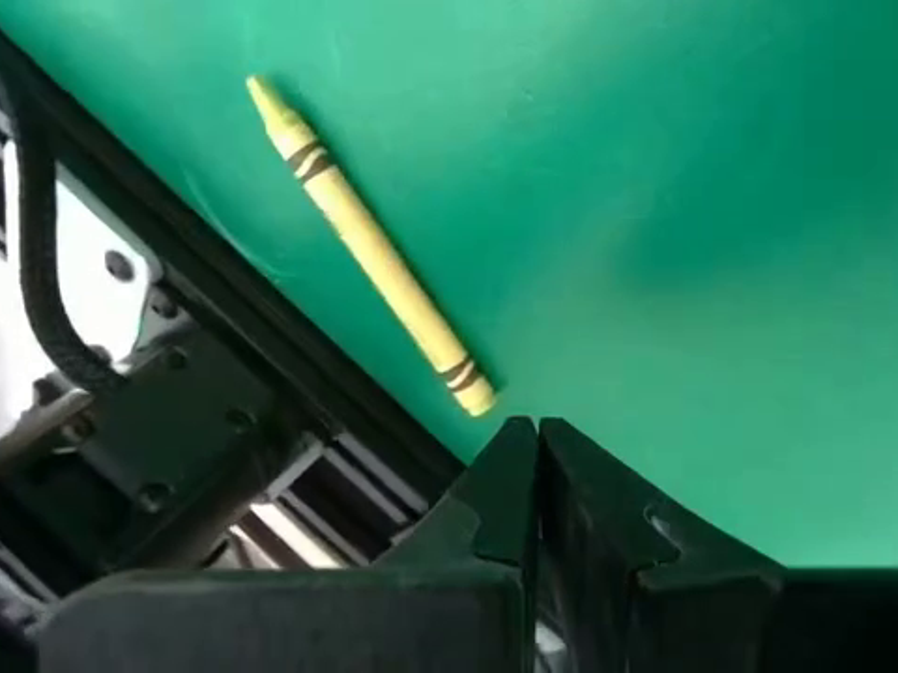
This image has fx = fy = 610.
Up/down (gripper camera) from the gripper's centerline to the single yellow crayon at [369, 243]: up
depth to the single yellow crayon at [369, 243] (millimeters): 155
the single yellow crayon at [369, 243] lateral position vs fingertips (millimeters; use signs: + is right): -38
